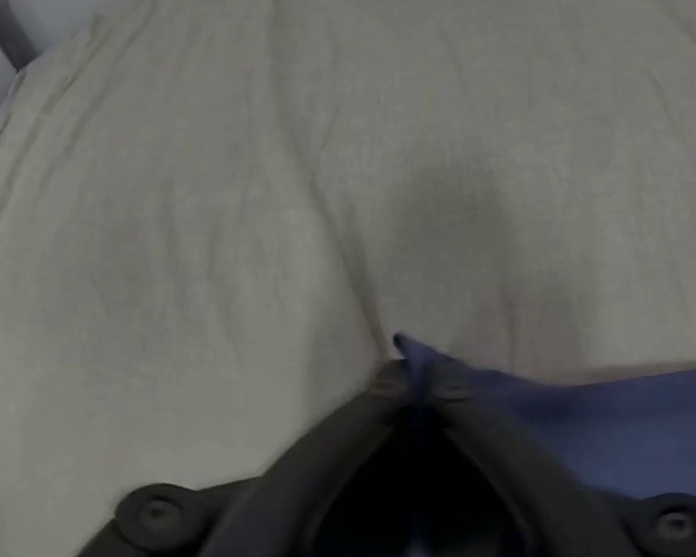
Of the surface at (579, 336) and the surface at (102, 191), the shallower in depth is the surface at (579, 336).
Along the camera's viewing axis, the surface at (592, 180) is 5.1 in out.
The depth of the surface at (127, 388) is 6.1 in.
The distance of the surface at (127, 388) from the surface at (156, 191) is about 4.4 in.
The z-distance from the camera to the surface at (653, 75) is 5.4 in.
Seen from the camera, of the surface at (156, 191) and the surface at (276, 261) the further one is the surface at (156, 191).
